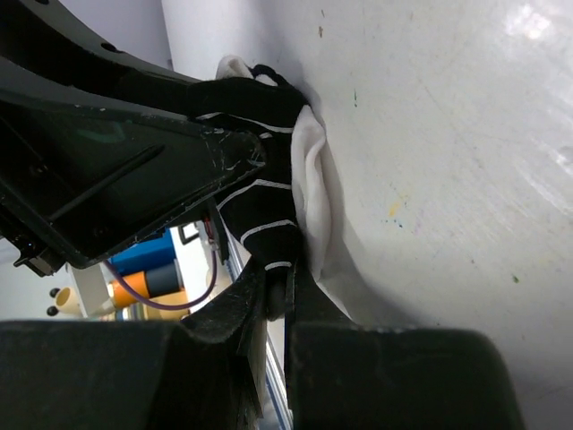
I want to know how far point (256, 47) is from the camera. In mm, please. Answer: 159 mm
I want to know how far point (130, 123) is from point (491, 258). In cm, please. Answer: 10.9 cm
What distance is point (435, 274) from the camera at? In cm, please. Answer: 8.1 cm
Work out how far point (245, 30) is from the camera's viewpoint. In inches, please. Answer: 6.6 in
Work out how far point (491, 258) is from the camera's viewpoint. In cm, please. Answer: 6.4 cm
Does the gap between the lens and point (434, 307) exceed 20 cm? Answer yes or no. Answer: no
